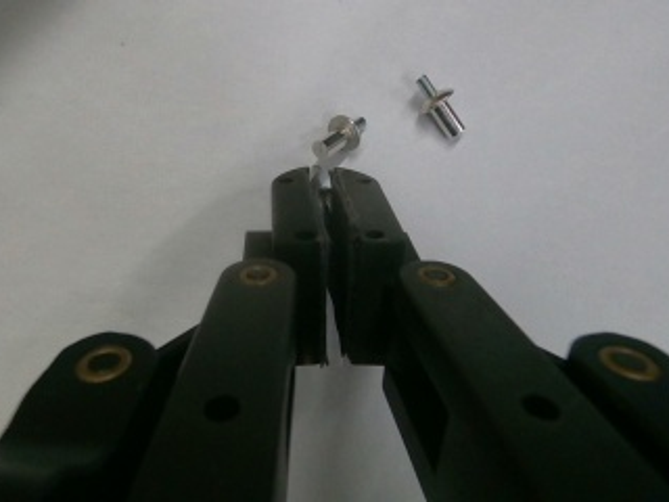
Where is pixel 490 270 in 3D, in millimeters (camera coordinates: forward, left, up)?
(117, -39, -5)

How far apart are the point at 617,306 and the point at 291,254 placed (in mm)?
89

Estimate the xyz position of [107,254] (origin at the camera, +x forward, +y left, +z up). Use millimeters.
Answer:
(105, 55, -1)

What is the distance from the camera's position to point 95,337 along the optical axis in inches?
2.58

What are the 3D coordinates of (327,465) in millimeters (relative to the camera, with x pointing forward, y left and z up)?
(105, 2, -50)

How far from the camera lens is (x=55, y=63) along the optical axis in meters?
0.109

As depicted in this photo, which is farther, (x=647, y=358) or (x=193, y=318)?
(x=193, y=318)

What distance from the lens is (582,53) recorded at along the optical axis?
12.9cm

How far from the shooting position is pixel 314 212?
93 mm

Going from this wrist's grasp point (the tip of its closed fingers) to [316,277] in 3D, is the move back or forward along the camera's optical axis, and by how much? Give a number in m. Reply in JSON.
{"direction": "back", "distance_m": 0.020}

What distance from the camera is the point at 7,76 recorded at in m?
0.107

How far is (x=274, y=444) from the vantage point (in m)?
0.049

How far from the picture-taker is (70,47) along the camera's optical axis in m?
0.110

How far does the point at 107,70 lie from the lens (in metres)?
0.110

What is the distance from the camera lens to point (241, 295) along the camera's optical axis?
0.243ft

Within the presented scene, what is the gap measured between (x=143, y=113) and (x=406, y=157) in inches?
2.66

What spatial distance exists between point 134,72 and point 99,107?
0.042 feet

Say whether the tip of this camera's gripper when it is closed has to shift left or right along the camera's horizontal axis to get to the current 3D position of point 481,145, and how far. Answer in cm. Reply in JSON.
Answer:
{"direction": "right", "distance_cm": 4.3}

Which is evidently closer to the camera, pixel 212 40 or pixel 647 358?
pixel 647 358

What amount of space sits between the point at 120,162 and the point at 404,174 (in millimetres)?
71

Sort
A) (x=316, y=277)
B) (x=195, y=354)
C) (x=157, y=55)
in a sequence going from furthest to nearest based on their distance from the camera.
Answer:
(x=157, y=55)
(x=316, y=277)
(x=195, y=354)

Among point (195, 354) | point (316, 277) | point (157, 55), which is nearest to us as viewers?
point (195, 354)

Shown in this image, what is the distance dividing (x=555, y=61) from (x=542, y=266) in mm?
56

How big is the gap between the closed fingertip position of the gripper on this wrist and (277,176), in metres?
0.017

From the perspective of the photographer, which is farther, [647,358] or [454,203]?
[454,203]

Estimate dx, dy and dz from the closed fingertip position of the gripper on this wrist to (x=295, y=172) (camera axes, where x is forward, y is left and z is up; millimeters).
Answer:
(4, 5, 15)

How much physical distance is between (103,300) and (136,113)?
4.7cm
